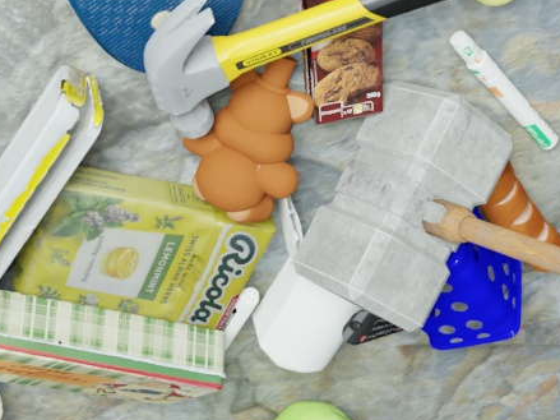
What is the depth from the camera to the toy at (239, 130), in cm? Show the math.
Opposite edges: (295, 64), (193, 184)
Actual size parallel to the image plane ≈ 11.4 cm
Size in the image = √((295 − 193)² + (184 − 64)²) = 157 px
Focal length ≈ 1170 px
Depth = focal length × actual size ÷ size in the image = 1170 × 11.4 ÷ 157 = 85.0 cm
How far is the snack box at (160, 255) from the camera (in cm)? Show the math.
Opposite edges: (37, 226), (255, 266)
Actual size parallel to the image plane ≈ 17.2 cm
Size in the image = √((255 − 37)² + (266 − 226)²) = 222 px
Depth = focal length × actual size ÷ size in the image = 1170 × 17.2 ÷ 222 = 90.6 cm
